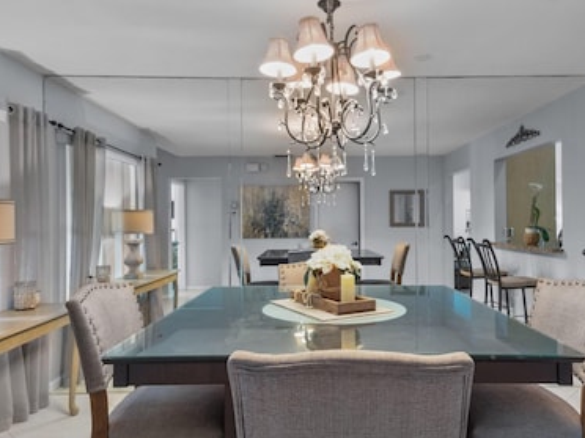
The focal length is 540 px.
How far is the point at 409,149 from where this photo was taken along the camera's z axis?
395 cm

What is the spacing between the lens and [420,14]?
269 centimetres

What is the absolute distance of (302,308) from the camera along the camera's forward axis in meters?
2.27

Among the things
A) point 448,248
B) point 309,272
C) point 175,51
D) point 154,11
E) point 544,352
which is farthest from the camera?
point 448,248

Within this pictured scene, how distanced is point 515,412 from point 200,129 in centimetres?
310

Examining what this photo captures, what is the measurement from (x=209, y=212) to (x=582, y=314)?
2878 mm

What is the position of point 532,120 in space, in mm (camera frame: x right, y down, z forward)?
(1975, -820, 4222)

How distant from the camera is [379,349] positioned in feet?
5.07

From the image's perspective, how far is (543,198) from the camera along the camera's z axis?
560cm

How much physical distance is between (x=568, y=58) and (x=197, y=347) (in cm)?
302

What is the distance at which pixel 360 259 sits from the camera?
13.1 feet

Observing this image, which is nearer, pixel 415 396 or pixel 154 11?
pixel 415 396

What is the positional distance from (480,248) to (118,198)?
2.89 meters

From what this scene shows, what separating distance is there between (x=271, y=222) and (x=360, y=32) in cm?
207

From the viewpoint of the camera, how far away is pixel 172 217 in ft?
13.9

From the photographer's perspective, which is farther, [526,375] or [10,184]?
[10,184]

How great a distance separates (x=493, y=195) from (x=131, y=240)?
294 centimetres

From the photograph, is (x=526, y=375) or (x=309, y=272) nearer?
(x=526, y=375)

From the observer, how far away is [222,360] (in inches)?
59.8

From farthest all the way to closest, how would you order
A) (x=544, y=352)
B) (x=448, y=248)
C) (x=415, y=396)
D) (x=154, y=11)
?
(x=448, y=248) > (x=154, y=11) > (x=544, y=352) > (x=415, y=396)

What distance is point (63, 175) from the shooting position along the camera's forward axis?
13.8 feet

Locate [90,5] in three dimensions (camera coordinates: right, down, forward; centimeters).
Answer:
(-93, -101, 279)

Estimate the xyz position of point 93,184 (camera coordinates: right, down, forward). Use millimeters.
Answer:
(-1437, -246, 4270)
